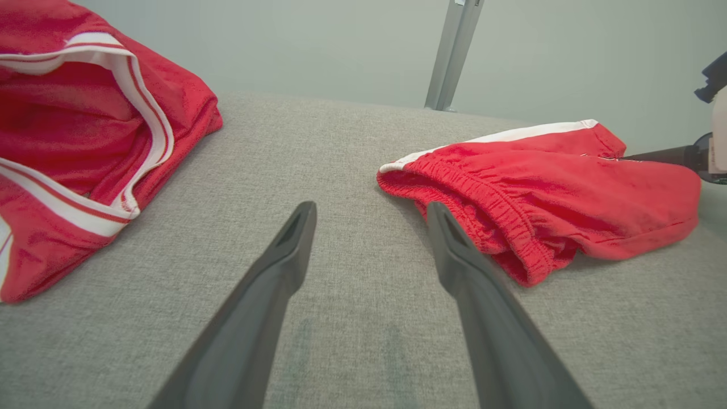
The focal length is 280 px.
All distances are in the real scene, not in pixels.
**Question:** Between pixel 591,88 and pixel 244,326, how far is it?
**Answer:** Around 90.3 centimetres

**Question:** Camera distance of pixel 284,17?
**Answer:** Around 57.9 centimetres

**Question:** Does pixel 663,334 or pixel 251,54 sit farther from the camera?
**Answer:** Pixel 251,54

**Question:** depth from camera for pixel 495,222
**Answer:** Around 16.6 centimetres

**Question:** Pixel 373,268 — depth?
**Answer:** Around 17.7 centimetres

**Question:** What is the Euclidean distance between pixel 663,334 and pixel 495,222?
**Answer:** Around 12.9 centimetres

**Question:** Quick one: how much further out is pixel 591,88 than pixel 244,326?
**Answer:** Around 60.8 centimetres

